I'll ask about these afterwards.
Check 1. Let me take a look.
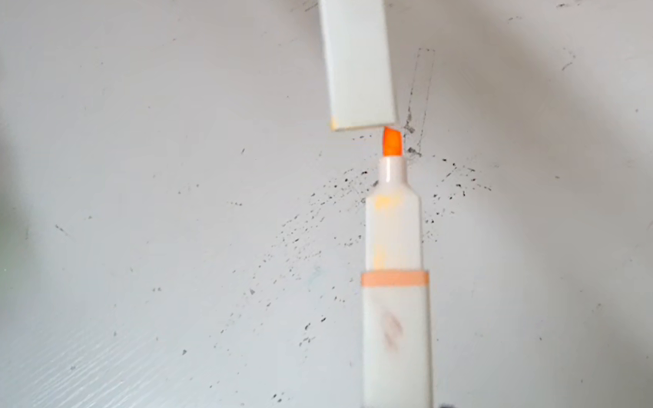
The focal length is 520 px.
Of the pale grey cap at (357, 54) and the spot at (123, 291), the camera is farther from the spot at (123, 291).
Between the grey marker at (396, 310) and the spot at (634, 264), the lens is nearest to the grey marker at (396, 310).
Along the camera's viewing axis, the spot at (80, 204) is 35.0 cm out.
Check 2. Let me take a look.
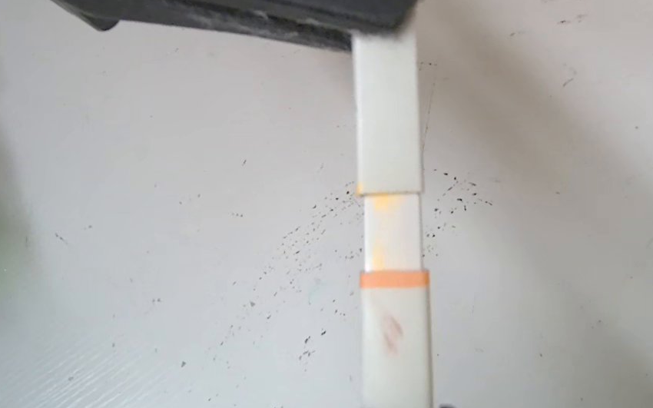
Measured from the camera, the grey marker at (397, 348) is 8.9 cm away.
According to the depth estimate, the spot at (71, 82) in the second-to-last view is 39.5 cm from the camera.
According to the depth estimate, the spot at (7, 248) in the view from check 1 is 34.4 cm from the camera.
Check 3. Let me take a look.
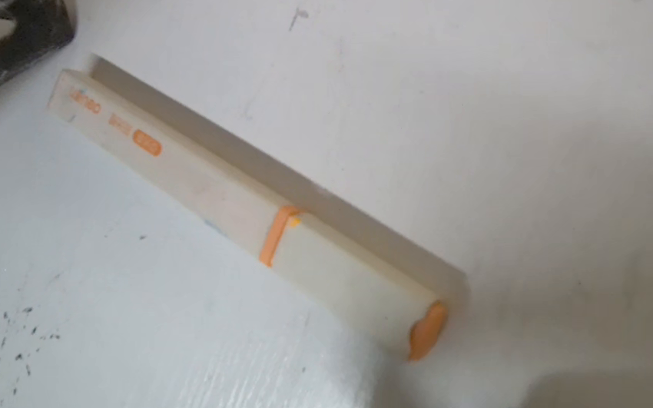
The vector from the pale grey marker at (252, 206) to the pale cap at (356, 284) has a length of 2.9 cm.
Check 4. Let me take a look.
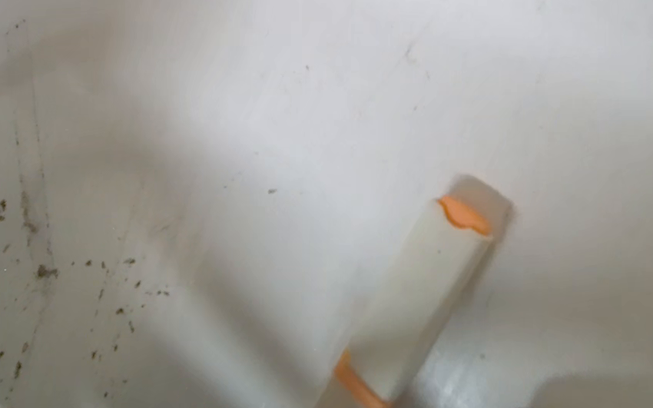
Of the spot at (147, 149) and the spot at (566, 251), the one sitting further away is the spot at (147, 149).
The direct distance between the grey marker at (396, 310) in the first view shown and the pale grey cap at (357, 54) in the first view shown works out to 4.6 cm.
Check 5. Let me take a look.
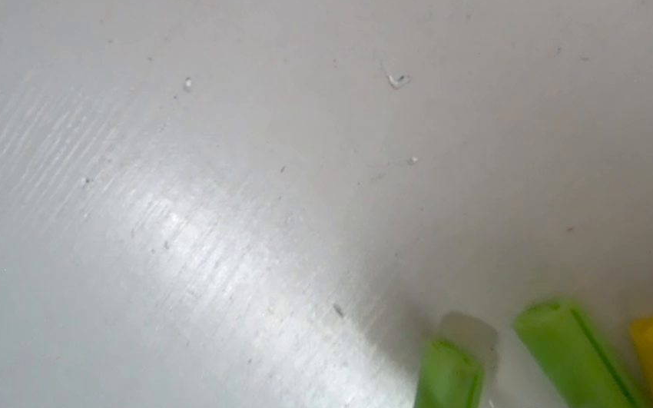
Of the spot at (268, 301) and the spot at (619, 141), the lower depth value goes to the spot at (619, 141).
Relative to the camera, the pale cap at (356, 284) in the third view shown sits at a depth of 11.3 cm.
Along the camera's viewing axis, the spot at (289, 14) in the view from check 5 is 12.2 cm out.
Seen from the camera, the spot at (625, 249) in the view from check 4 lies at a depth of 8.7 cm.
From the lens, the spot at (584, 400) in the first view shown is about 25.6 cm away.
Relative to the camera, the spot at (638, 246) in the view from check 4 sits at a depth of 8.6 cm.
